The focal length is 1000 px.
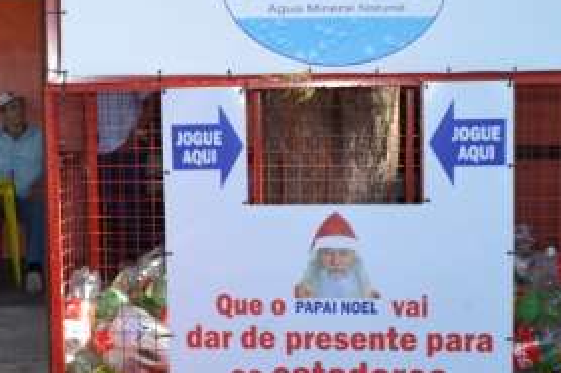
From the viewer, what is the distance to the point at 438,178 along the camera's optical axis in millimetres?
3218

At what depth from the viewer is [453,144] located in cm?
320

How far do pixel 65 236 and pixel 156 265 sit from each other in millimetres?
337

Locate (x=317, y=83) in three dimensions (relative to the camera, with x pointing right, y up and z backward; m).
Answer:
(0.11, 0.32, -3.17)

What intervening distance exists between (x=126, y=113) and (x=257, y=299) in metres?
1.28

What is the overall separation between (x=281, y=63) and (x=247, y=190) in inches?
16.6

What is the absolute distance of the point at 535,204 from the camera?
13.7ft

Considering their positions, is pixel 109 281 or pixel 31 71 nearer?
pixel 109 281

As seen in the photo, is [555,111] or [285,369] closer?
[285,369]

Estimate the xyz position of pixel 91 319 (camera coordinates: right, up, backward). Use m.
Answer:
(-0.67, -0.47, -3.51)

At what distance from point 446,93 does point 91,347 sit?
1509 mm

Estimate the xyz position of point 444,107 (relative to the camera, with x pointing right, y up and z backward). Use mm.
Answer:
(505, 246, -3178)

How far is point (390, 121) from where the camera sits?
3.77m

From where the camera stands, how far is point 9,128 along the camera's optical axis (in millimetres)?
7005

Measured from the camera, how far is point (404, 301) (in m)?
3.29

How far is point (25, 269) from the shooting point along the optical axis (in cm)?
744

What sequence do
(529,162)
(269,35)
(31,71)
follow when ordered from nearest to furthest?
(269,35) < (529,162) < (31,71)

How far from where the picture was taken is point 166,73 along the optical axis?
3.19 meters

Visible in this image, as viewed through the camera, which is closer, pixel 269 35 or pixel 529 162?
pixel 269 35

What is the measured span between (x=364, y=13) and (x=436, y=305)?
963 mm

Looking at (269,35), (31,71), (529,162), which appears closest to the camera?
(269,35)

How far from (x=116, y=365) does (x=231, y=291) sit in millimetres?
582

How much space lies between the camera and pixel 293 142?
3848 millimetres
